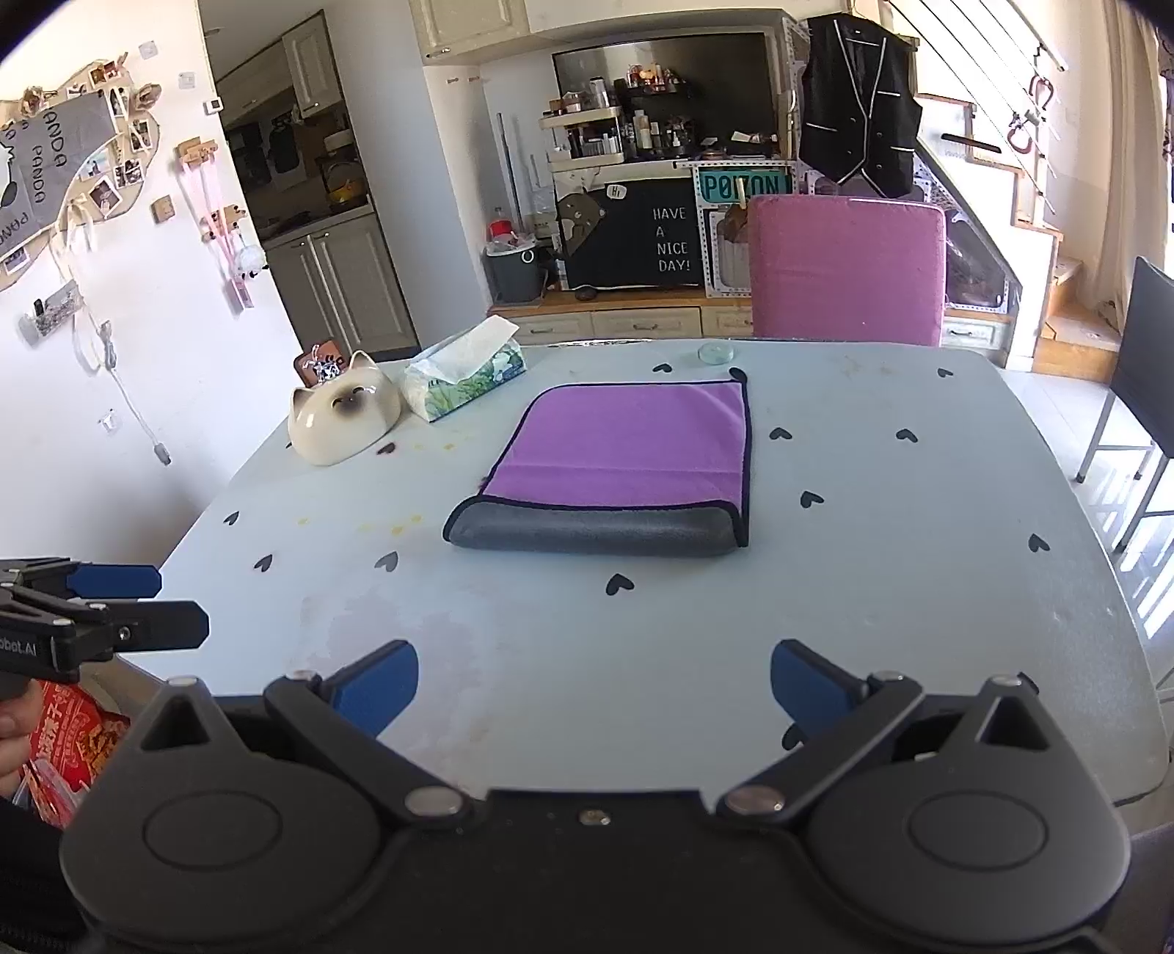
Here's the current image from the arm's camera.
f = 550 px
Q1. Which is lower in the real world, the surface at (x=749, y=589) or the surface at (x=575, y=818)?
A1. the surface at (x=749, y=589)

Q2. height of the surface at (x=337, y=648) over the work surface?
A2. 0 millimetres

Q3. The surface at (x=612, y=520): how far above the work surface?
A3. 22 millimetres

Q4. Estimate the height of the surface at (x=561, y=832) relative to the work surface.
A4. 322 millimetres

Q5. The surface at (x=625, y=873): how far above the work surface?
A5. 323 millimetres

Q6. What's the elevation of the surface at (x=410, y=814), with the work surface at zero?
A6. 324 millimetres

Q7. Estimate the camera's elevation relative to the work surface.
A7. 382 millimetres

